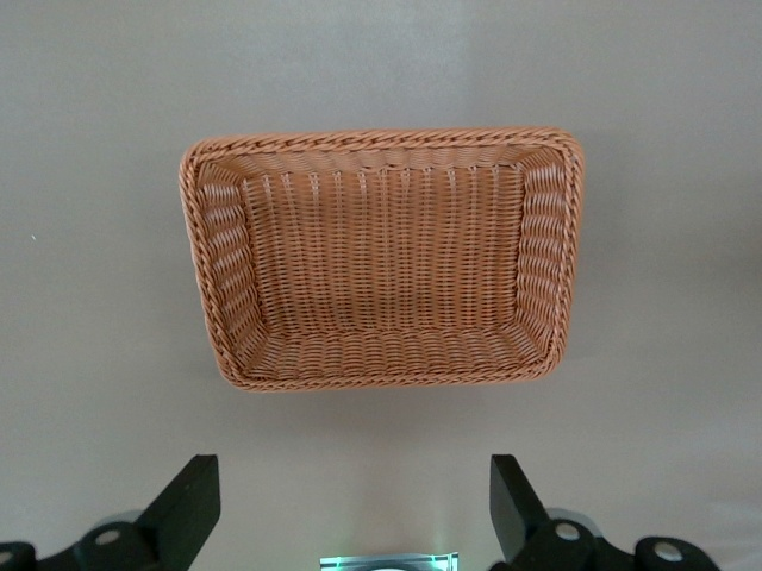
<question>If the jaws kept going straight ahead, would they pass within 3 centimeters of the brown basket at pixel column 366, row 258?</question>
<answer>no</answer>
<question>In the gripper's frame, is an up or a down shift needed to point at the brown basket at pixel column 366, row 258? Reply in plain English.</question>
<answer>To aim directly at the brown basket at pixel column 366, row 258, the end effector must shift, in its own frame, up.</answer>
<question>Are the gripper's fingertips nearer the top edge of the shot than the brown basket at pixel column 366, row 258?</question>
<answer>No.</answer>
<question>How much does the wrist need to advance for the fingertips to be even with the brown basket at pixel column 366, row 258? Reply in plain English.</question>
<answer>The axial distance from the jaws to the brown basket at pixel column 366, row 258 is 32 centimeters.</answer>
